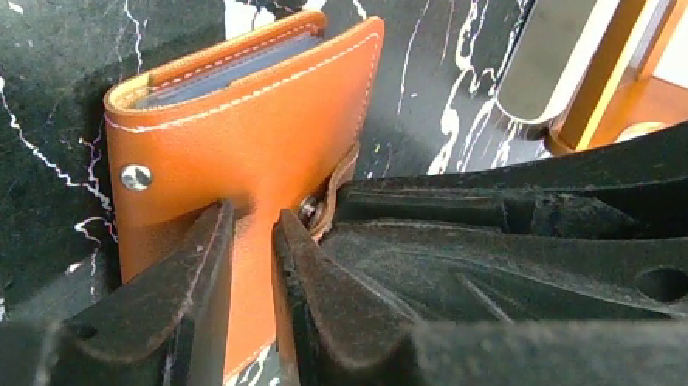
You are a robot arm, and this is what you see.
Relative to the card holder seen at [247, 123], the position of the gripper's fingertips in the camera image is lower.
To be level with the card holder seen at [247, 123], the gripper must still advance 7 millimetres.
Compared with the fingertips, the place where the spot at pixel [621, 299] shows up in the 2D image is lower.
